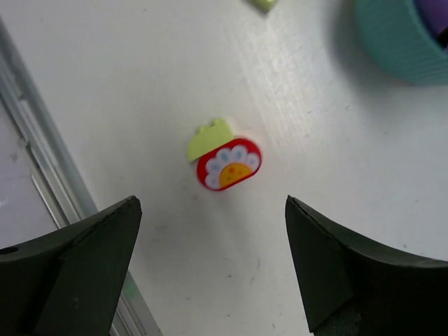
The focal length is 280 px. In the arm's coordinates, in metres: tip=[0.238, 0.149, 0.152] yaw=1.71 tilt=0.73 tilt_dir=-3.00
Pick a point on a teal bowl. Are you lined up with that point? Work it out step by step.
Teal bowl: pixel (394, 34)
Where the gripper would land if lowered vertically: (218, 171)
Offset right in the image ≈ 0.126 m
Offset up in the image ≈ 0.107 m
Image right, in the arm's axes = (cos(yaw), sin(yaw)) = (cos(1.71), sin(1.71)) = (-0.139, 0.990)
Image up, in the arm's axes = (-sin(yaw), cos(yaw)) = (-0.990, -0.139)
Move = offset right * image right + offset up * image up = 0.126 * (-0.139, 0.990) + 0.107 * (-0.990, -0.139) = (-0.123, 0.110) m
New position = tip + move = (0.238, 0.149) + (-0.123, 0.110) = (0.115, 0.259) m
Distance to move = sqrt((-0.123)^2 + 0.110^2) = 0.165 m
Lined up (within 0.02 m)? 0.165 >= 0.02, so no
